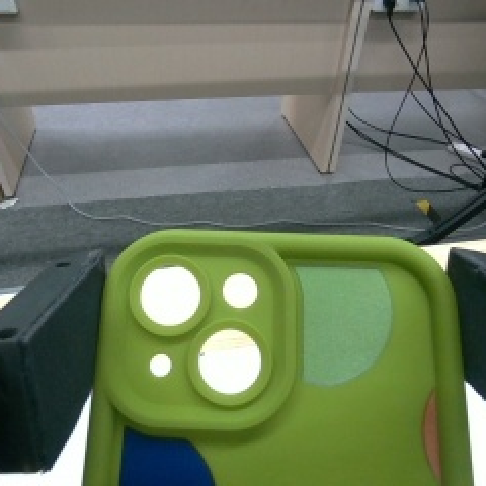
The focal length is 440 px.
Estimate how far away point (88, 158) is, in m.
1.75
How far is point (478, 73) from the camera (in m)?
1.52
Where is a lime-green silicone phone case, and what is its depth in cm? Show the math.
Location: (282, 381)
Endpoints: (98, 358), (460, 358)
Apparent size = 460 - 98 = 362 px
Real size ≈ 7.3 cm
Distance = focal length * real size / apparent size = 440 * 7.3 / 362 = 8.9 cm
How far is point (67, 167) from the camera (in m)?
1.69
